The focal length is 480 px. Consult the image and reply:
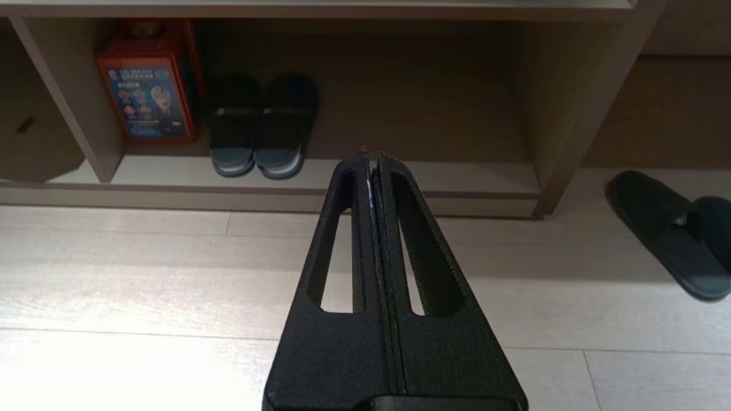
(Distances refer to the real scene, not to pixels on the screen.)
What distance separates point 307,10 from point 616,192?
0.70 m

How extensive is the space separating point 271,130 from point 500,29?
1.917 ft

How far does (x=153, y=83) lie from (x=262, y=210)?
0.30m

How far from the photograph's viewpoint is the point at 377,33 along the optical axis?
115.7 centimetres

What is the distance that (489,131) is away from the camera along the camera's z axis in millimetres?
970

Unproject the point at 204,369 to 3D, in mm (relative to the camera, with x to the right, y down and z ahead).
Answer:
(-247, 250, 728)

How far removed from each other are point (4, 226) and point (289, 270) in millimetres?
560

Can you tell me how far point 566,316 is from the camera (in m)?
0.82

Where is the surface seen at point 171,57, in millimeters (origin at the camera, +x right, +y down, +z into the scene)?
(-327, -250, 784)

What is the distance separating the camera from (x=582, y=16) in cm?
62.1

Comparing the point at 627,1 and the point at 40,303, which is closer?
the point at 627,1

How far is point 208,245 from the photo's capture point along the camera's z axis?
86.4 centimetres

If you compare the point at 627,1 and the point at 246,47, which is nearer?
the point at 627,1

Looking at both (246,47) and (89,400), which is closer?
(89,400)

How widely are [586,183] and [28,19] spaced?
99.4 cm

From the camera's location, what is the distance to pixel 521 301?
2.728 feet

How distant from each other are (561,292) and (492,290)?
117 mm

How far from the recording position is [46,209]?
0.89m

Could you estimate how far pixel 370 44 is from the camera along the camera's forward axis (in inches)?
44.79

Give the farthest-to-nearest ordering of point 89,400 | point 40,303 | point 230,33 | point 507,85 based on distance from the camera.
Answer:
1. point 230,33
2. point 507,85
3. point 40,303
4. point 89,400

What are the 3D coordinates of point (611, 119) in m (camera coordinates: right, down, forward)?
(0.541, -0.192, 1.104)

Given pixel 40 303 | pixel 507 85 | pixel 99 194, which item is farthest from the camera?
pixel 507 85

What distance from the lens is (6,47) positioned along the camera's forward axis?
1.08m
